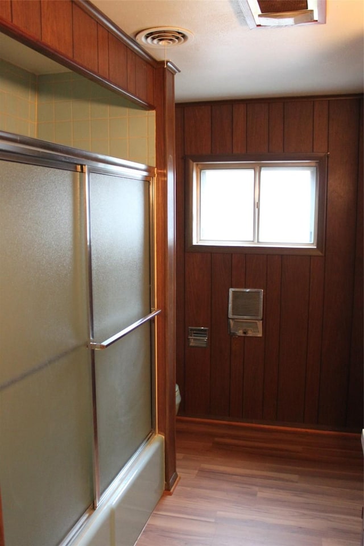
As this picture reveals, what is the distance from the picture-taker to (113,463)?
225 cm

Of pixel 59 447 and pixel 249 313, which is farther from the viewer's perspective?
pixel 249 313

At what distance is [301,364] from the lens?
11.8 feet

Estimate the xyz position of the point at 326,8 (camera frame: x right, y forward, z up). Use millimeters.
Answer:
(550, 1935, 1009)

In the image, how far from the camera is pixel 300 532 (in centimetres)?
251

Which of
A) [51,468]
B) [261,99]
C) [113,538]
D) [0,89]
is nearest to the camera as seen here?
[51,468]

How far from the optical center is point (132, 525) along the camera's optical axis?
236 cm

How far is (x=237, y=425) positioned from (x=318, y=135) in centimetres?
212

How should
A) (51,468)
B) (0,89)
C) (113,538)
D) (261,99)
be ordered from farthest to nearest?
1. (261,99)
2. (0,89)
3. (113,538)
4. (51,468)

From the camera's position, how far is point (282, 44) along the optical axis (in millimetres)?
2322

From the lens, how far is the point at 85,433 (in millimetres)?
1988

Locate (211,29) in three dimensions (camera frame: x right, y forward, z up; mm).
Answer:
(125, 2127, 1022)

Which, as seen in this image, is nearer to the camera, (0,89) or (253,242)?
(0,89)

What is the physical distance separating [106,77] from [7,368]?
48.3 inches

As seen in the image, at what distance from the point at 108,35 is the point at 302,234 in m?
2.04

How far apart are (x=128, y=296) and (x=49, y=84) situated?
1.30 m

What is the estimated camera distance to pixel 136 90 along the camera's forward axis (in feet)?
7.79

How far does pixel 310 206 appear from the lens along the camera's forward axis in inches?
140

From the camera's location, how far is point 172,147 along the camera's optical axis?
8.93 ft

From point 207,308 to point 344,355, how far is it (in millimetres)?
1011

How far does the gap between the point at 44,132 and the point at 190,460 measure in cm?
217

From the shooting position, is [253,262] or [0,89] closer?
[0,89]

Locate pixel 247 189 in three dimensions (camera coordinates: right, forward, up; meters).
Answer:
(0.47, 3.65, 0.60)
